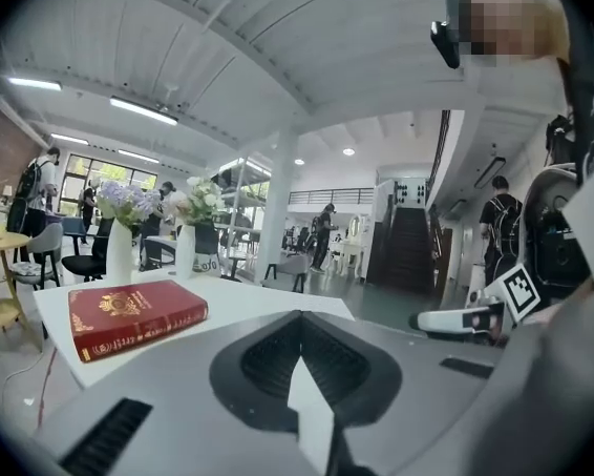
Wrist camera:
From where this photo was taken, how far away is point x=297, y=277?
Roughly 1.63 m from the viewpoint.
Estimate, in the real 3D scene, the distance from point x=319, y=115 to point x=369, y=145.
Somewhere around 6.42 m.
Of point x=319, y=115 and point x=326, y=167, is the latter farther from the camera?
yes
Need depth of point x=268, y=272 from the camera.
About 1.91 m.
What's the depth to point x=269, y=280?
I'd estimate 1.90 m.
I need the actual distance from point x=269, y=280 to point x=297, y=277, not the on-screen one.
approx 0.45 m
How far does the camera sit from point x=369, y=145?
6.64 m, roughly.
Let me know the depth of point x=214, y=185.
I'd estimate 0.51 m.
